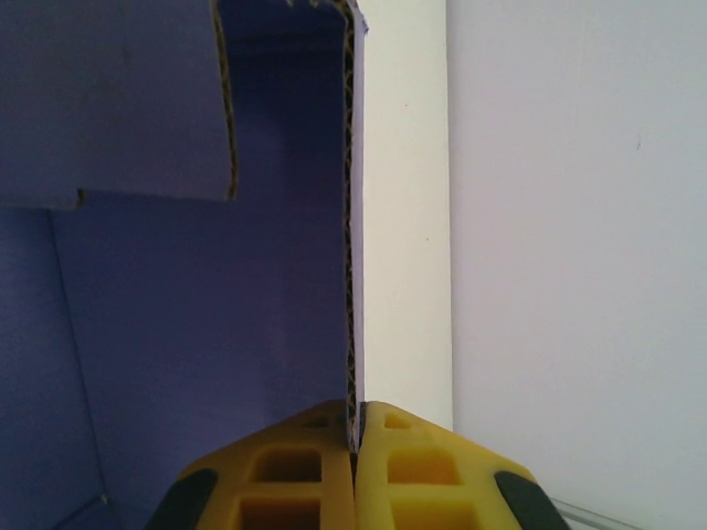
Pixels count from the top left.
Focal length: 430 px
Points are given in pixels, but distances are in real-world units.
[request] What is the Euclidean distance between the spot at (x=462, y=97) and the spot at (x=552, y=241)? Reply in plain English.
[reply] The Euclidean distance from the spot at (x=462, y=97) to the spot at (x=552, y=241) measures 17.5cm.
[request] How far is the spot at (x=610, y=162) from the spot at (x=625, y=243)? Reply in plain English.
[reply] Taking depth into account, the spot at (x=610, y=162) and the spot at (x=625, y=243) are 8.0cm apart.
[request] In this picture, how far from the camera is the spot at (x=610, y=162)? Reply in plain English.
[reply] The spot at (x=610, y=162) is at a depth of 39.1cm.
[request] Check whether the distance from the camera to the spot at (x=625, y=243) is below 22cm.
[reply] no
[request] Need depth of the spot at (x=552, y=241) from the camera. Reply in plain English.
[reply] Along the camera's viewing axis, the spot at (x=552, y=241) is 44.9cm out.
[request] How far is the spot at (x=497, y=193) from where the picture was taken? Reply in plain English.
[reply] The z-distance from the camera to the spot at (x=497, y=193) is 45.7cm.
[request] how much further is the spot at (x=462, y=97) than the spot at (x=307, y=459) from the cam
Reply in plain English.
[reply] With the spot at (x=307, y=459) set to zero depth, the spot at (x=462, y=97) sits at 35.9cm.
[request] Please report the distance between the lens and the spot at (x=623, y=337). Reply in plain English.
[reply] The spot at (x=623, y=337) has a depth from the camera of 45.0cm.
